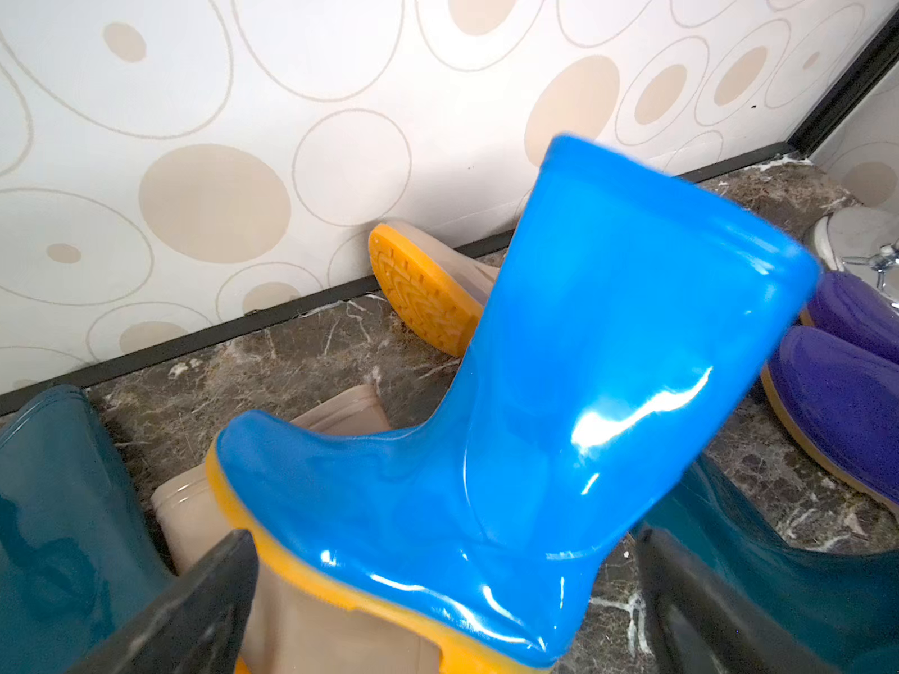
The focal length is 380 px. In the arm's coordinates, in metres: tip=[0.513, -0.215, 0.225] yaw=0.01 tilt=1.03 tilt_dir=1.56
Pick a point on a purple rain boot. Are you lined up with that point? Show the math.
Purple rain boot: pixel (878, 455)
Where the gripper would land if lowered straight down: (432, 576)
Offset right in the picture ≈ 0.335 m
Offset up in the picture ≈ 0.073 m
Picture right, in the arm's axes = (cos(yaw), sin(yaw)) = (cos(0.01), sin(0.01)) = (1.000, 0.010)
Picture up, in the arm's axes = (-sin(yaw), cos(yaw)) = (-0.010, 1.000)
Move = offset right × picture right + offset up × picture up = 0.335 × (1.000, 0.010) + 0.073 × (-0.010, 1.000) = (0.334, 0.076) m
Goal = tip + move = (0.513, -0.215) + (0.334, 0.076) = (0.847, -0.139) m
Length of the move = √(0.334² + 0.076²) = 0.343 m
Lined up (within 0.02 m)? 0.343 ≥ 0.02, so no
